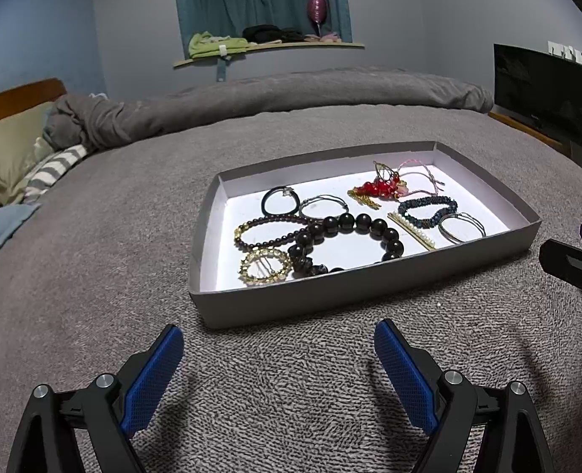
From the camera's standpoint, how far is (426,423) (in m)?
0.054

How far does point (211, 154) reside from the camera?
44.8 centimetres

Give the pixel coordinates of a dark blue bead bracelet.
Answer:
(428, 211)

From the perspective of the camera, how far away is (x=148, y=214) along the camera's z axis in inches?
11.50

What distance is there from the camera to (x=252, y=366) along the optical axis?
0.128m

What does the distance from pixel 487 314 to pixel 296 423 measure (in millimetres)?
136

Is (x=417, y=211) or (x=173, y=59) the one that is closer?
(x=417, y=211)

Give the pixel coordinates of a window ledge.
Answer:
(287, 46)

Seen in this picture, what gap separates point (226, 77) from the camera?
5.890 ft

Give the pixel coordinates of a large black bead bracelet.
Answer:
[347, 238]

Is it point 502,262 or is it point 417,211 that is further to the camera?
point 417,211

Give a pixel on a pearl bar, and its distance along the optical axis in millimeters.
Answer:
(413, 232), 206 millimeters

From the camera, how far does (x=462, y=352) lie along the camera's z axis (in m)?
0.116

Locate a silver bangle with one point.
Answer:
[461, 228]

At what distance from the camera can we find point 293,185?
30.0cm

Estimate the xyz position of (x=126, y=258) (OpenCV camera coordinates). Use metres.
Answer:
(-0.166, 0.019, 0.225)

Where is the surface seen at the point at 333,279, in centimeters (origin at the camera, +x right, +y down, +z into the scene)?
(2.3, 2.3, 13.9)

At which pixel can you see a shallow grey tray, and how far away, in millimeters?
(364, 282), 144 millimeters

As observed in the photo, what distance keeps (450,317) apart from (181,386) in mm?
166

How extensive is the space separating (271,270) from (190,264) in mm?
59

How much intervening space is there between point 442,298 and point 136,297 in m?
0.228

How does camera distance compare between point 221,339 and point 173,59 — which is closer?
point 221,339

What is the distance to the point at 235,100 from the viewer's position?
0.679 metres
